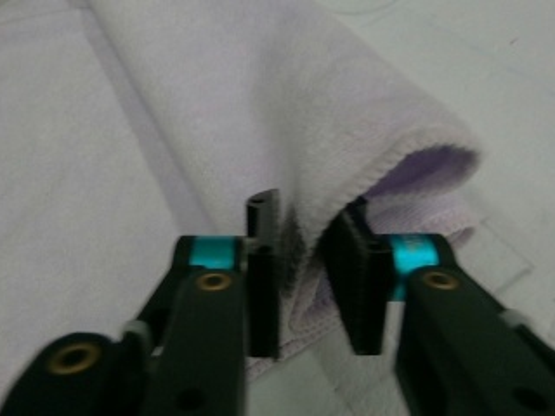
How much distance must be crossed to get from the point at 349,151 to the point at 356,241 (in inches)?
1.00

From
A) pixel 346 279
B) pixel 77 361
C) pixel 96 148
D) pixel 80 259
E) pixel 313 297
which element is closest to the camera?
pixel 77 361

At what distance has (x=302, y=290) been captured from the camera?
0.101 m

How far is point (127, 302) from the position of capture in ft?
0.468

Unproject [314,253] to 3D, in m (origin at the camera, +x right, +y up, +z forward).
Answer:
(0.009, -0.012, 0.097)

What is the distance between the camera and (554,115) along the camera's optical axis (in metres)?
0.138

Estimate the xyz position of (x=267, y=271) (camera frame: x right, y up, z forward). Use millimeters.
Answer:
(-2, -13, 76)

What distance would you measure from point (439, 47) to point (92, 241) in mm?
174

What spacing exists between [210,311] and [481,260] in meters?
0.096

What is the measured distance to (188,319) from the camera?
0.059 metres

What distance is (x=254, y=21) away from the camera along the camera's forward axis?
0.638 ft

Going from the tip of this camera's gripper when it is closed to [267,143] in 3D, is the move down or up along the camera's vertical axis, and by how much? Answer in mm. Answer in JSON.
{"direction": "up", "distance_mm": 33}

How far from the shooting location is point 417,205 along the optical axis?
114mm

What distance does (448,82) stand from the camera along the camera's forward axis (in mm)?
157

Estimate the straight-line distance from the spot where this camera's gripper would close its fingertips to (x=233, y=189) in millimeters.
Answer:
40

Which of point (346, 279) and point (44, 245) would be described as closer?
point (346, 279)

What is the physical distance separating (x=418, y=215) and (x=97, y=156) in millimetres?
155

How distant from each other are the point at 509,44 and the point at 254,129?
11.1 centimetres

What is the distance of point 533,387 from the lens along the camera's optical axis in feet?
0.159

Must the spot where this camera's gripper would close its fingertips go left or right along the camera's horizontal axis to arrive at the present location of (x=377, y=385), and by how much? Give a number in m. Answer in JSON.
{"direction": "right", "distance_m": 0.025}

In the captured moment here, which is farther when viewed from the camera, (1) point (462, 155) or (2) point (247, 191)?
(2) point (247, 191)

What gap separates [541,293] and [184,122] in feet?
0.486

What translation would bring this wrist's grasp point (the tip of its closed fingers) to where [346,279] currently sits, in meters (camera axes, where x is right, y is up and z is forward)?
(0.011, -0.010, -0.029)

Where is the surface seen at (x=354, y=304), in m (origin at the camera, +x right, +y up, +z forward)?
(0.016, -0.020, 0.080)

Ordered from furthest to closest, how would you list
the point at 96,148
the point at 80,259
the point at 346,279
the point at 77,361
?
the point at 96,148
the point at 80,259
the point at 346,279
the point at 77,361

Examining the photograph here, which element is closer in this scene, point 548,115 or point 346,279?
point 346,279

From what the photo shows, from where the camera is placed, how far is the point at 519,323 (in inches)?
2.51
